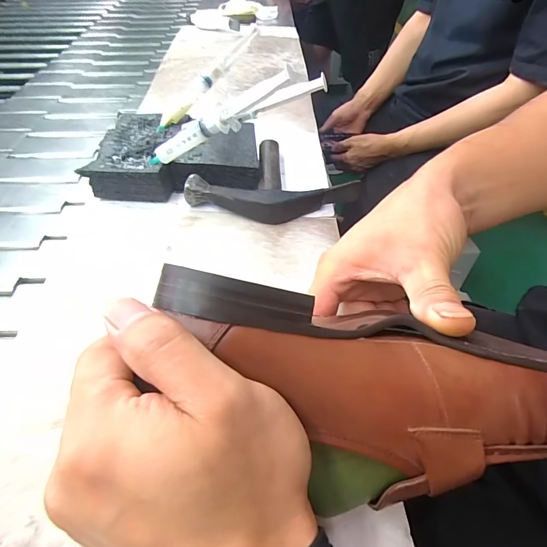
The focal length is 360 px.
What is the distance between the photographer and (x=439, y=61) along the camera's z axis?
71.0 centimetres

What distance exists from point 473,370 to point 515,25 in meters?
0.675

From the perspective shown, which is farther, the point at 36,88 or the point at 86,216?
the point at 36,88

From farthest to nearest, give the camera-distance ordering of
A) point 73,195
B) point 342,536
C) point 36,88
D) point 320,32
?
point 320,32, point 36,88, point 73,195, point 342,536

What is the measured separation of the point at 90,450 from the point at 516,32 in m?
0.792

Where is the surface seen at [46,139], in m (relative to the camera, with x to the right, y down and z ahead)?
(-0.360, -0.211, 0.567)

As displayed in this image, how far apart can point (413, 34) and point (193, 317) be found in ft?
3.210

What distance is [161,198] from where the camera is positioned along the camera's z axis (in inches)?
14.14

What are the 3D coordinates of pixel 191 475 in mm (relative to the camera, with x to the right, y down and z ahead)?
(-25, 62, 111)

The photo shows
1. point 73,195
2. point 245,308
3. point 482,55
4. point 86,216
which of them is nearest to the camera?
point 245,308

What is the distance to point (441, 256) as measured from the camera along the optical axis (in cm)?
20.1

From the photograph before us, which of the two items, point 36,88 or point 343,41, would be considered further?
point 343,41

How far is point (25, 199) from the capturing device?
0.461 meters

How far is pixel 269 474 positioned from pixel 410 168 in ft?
2.408

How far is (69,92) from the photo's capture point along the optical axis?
2.219 ft

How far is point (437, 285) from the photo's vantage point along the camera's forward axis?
188 millimetres

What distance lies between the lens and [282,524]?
12.7 cm

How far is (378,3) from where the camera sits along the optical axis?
1290mm

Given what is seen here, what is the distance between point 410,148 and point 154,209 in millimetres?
588

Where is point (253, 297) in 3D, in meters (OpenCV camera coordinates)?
(-0.009, 0.010, 0.157)

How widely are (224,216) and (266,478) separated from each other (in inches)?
10.39

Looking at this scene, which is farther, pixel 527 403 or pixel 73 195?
pixel 73 195

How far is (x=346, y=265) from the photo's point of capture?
0.759ft
